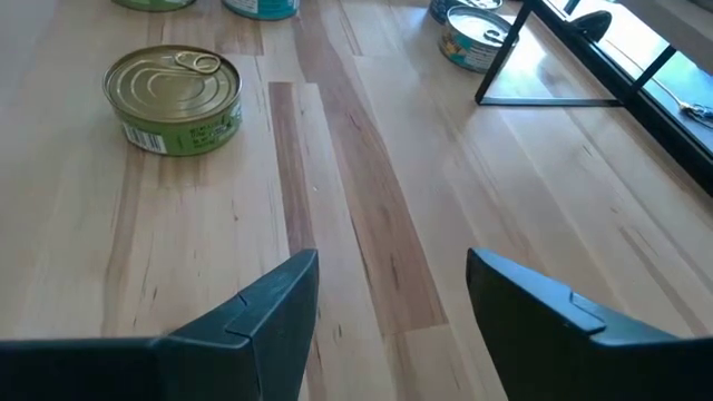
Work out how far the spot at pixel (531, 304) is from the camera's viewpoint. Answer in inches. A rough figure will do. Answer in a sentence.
Measured from the camera, the spot at pixel (531, 304) is 3 inches away.
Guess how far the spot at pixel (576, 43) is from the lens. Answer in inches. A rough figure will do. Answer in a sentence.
The spot at pixel (576, 43) has a depth from the camera of 19 inches.
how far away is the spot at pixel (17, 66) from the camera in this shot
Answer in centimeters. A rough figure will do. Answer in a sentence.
The spot at pixel (17, 66) has a depth from the camera of 27 centimeters.
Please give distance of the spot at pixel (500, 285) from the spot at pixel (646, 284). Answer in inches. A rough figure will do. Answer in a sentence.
Between the spot at pixel (500, 285) and the spot at pixel (646, 284), the distance is 10 inches.
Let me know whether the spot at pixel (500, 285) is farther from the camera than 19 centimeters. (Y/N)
N
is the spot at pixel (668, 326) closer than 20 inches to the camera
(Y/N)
Y
